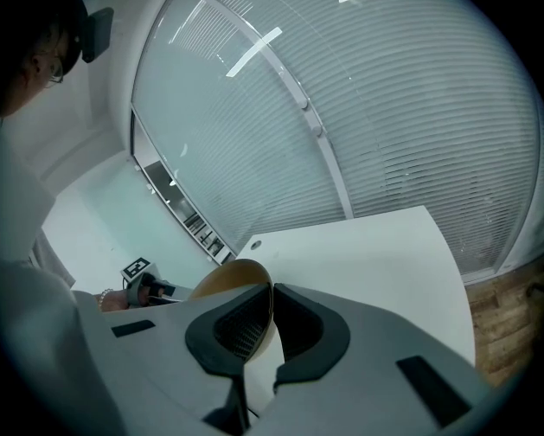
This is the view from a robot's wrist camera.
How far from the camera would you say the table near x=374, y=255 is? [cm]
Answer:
Its depth is about 27 cm.
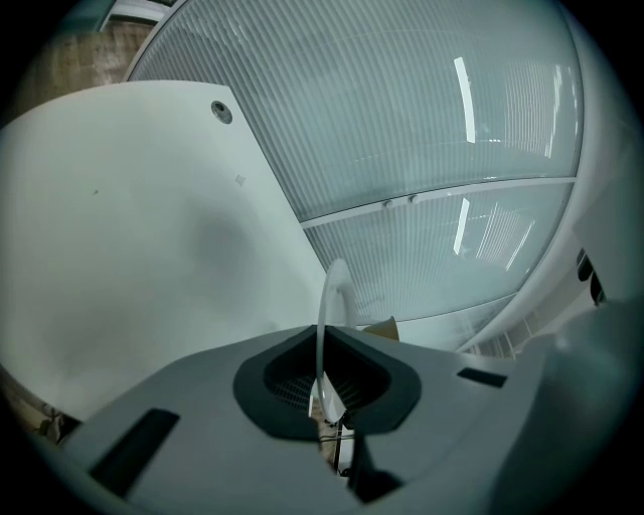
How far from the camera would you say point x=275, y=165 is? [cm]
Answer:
Its depth is about 47 cm.
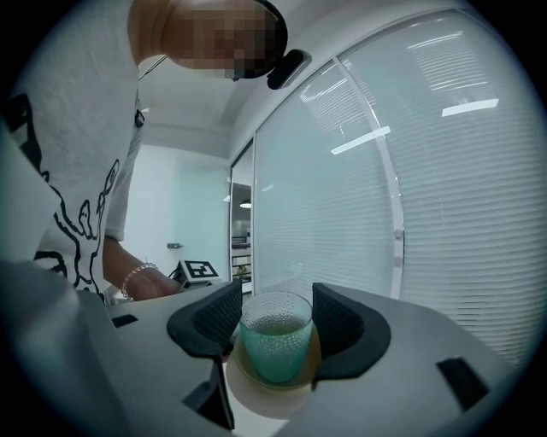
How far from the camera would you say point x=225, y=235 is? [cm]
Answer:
Its depth is about 184 cm.
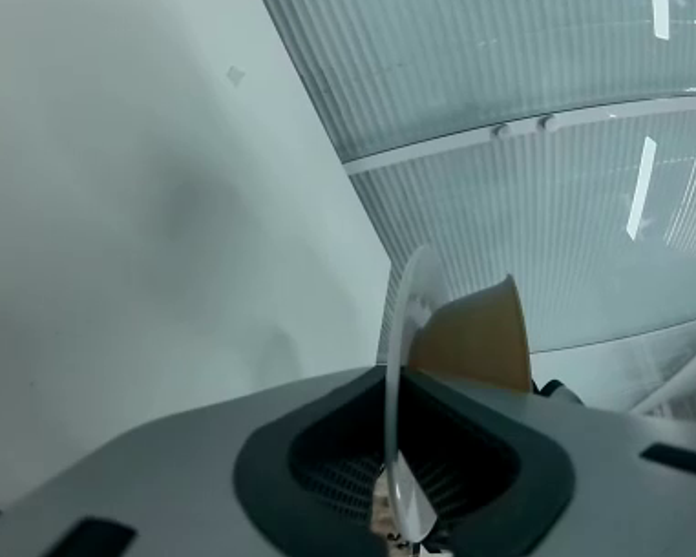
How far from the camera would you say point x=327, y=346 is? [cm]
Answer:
Its depth is about 43 cm.
